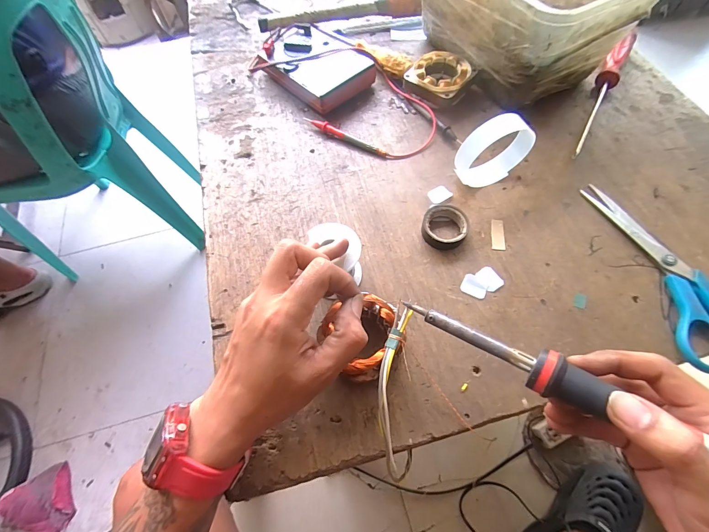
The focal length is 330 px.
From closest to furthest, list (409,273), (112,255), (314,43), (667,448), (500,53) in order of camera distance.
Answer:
(667,448)
(409,273)
(500,53)
(314,43)
(112,255)

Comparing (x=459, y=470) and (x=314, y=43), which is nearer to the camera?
(x=314, y=43)

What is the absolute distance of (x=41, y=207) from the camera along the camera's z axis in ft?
4.052

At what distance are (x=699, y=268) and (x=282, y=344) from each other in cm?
41.1

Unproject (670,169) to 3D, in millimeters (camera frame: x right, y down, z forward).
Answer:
(375, -115, 389)

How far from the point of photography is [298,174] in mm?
406

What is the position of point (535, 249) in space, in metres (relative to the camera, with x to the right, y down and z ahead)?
(0.191, -0.018, 0.346)

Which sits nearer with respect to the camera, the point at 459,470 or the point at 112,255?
the point at 459,470

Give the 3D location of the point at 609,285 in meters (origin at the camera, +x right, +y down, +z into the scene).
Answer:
(0.253, 0.019, 0.324)

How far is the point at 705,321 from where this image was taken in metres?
0.293

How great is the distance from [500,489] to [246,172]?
2.450 feet

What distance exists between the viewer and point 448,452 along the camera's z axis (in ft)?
2.268

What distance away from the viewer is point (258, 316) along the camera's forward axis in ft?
0.694

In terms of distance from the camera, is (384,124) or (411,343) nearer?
(411,343)

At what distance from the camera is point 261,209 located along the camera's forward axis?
1.257 feet

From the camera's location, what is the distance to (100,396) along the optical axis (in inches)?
37.31

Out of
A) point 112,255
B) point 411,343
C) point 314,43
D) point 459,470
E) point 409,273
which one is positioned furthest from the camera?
point 112,255

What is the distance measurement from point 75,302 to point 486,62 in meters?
1.329

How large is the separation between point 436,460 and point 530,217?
562 mm

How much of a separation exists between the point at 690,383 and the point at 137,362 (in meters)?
1.210

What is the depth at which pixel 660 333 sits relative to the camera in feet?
0.995

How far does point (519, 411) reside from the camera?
0.909 feet

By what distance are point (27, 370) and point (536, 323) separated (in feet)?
4.510
